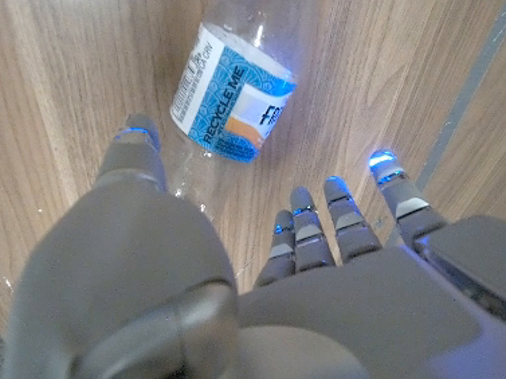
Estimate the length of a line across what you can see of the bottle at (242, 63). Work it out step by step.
Real span ≈ 5.9 cm
Endpoints: (196, 41), (295, 88)
Span in pixels = √((295 - 196)² + (88 - 41)²) = 110 px
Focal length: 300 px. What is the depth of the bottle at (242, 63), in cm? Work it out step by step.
Distance from the camera = focal length × real span / span in pixels = 300 × 5.9 / 110 = 16.1 cm
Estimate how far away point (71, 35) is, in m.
0.184
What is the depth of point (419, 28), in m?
0.231
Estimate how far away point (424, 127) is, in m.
0.290
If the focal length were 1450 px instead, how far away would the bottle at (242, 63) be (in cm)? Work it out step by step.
Distance from the camera = focal length × real span / span in pixels = 1450 × 5.9 / 110 = 77.8 cm
